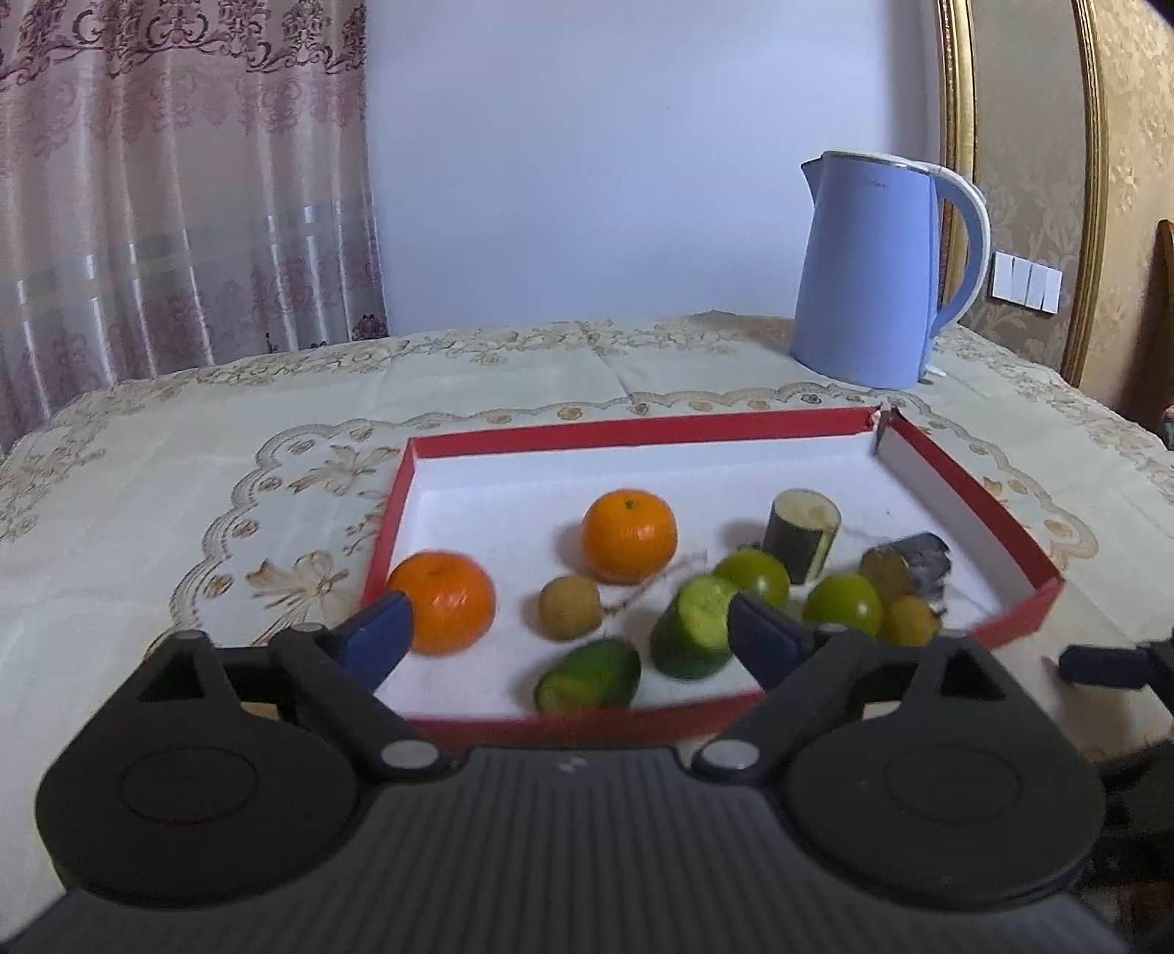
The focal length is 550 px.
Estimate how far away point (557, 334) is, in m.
0.595
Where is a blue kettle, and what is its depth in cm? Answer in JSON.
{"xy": [874, 272], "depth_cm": 43.9}
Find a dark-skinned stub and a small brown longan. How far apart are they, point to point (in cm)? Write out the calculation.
Dark-skinned stub: pixel (802, 534), depth ≈ 22.9 cm
Small brown longan: pixel (571, 606), depth ≈ 20.9 cm
Offset across the image ≈ 10.6 cm
Depth offset = 22.9 − 20.9 = 2.0 cm
Total distance = √(offset across the image² + depth offset²) = √(10.6² + 2.0²) = 10.8 cm
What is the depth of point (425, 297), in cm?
123.5
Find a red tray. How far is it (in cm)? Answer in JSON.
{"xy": [588, 723], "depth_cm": 15.3}
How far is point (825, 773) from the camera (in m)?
0.053
